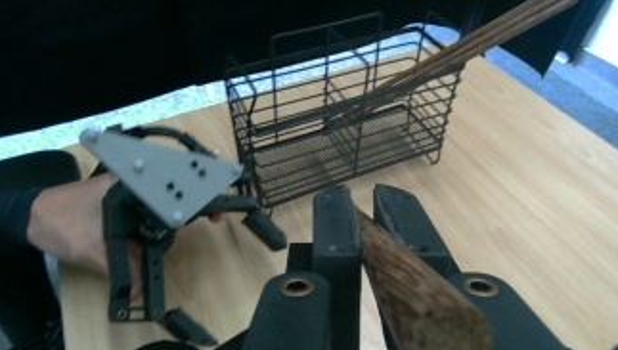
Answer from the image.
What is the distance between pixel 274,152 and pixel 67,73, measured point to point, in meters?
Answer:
Close to 0.961 m.
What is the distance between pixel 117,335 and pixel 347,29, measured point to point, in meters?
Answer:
Close to 1.386 m.
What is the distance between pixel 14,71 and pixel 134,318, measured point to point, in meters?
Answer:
Close to 1.107 m.
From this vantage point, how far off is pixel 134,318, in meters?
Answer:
Approximately 0.273 m.
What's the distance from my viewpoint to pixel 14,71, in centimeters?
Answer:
Somewhere near 110.3 cm.
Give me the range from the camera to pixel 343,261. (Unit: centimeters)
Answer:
I'd say 7.9 cm.
